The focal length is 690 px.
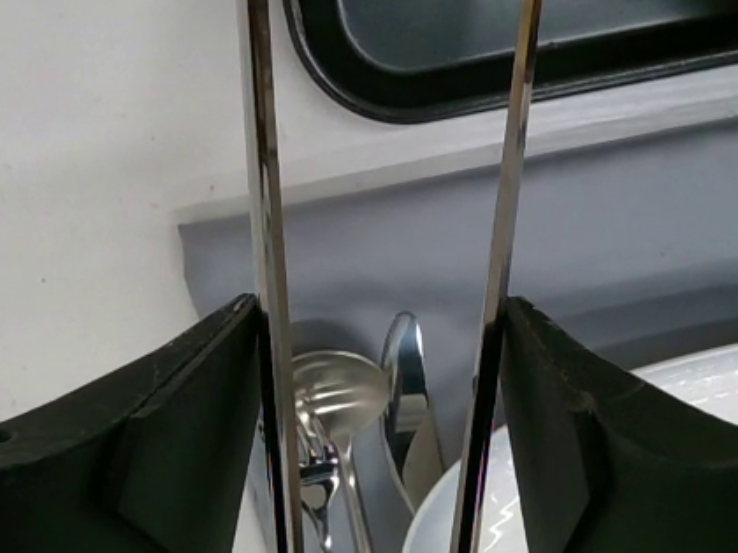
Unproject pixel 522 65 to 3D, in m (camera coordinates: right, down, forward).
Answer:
(0.053, -0.072, 0.229)

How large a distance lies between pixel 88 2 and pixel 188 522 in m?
0.203

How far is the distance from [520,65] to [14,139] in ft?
0.611

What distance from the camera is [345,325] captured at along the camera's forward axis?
26.4 cm

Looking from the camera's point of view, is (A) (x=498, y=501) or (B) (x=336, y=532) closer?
(A) (x=498, y=501)

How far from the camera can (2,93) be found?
251mm

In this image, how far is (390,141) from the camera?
251mm

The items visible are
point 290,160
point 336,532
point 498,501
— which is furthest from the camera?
point 336,532

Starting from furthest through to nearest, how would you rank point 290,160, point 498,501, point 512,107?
1. point 498,501
2. point 290,160
3. point 512,107

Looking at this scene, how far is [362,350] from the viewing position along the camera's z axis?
10.53 inches

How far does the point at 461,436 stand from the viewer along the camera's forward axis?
0.282 metres

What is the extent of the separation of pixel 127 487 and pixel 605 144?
0.203 m

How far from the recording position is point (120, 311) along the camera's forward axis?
0.908 ft

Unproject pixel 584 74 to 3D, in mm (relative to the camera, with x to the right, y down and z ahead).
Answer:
(74, -69, 228)

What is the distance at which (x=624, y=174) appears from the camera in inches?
9.40

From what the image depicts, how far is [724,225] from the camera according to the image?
24.3cm

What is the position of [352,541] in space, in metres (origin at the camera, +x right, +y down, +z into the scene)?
(-0.007, 0.112, 0.299)

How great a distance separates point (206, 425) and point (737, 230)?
8.32 inches

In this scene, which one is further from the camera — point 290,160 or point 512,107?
point 290,160

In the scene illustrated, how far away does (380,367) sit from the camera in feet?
0.860

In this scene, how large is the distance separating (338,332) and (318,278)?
0.023 meters

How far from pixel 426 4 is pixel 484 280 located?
0.334 feet

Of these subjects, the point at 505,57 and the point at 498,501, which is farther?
the point at 498,501
